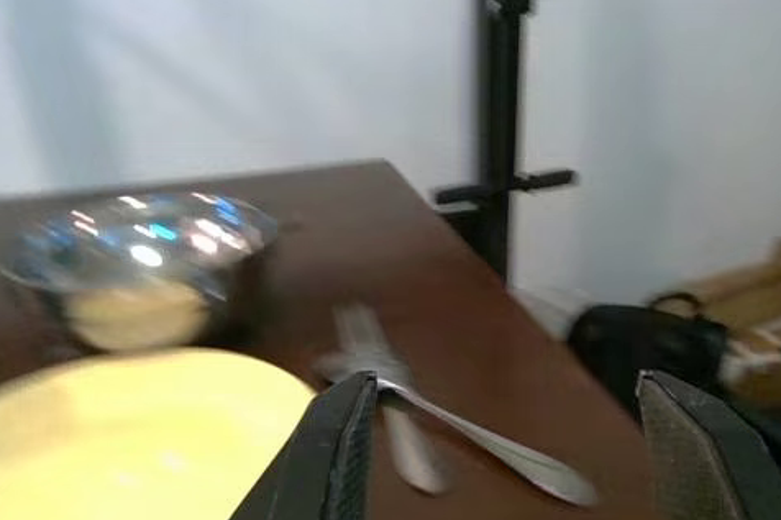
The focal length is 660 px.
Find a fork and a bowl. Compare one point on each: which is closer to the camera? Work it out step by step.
Fork: at (363, 340), depth ~ 43.3 cm
Bowl: at (178, 289), depth ~ 38.7 cm
Depths: 38.7 < 43.3
Closer: bowl
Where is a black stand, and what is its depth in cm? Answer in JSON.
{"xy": [484, 220], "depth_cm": 108.6}
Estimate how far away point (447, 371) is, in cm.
39.8
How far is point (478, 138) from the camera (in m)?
1.044
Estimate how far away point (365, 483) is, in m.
0.096
